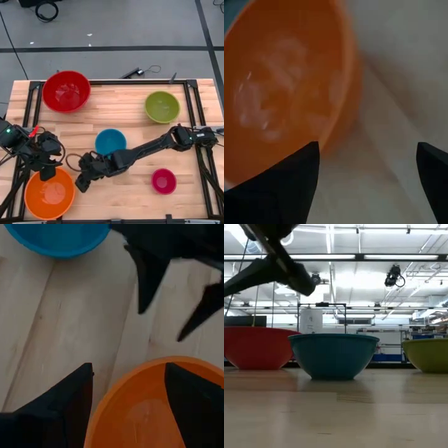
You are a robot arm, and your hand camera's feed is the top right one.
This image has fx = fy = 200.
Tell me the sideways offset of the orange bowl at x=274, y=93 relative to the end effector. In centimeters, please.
10 cm left, more or less.
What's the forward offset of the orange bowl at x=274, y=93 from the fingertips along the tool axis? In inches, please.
That'd be 5 in.
